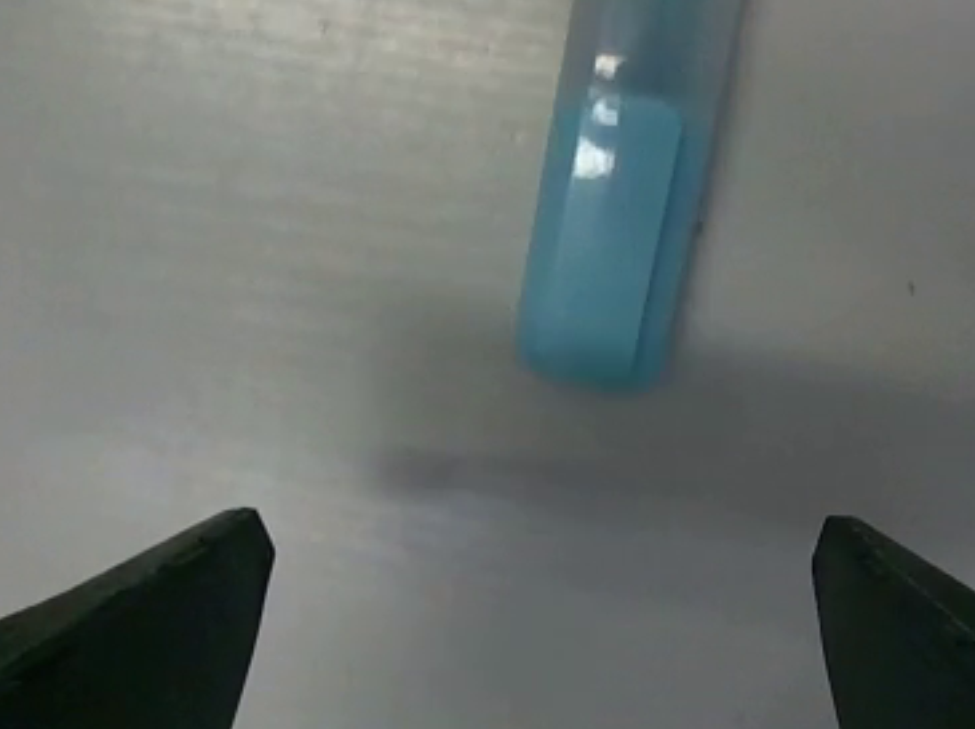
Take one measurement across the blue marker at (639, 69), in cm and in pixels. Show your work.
Physical span ≈ 2.4 cm
Opposite edges: (567, 55), (724, 86)
Span in pixels = √((724 − 567)² + (86 − 55)²) = 160 px
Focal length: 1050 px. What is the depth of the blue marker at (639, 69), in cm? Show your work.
Depth = focal length × physical span / span in pixels = 1050 × 2.4 / 160 = 15.8 cm
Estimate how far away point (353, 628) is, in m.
0.190
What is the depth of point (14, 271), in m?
0.177
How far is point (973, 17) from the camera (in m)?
0.155
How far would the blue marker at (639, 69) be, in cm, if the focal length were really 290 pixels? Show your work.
Depth = focal length × physical span / span in pixels = 290 × 2.4 / 160 = 4.3 cm
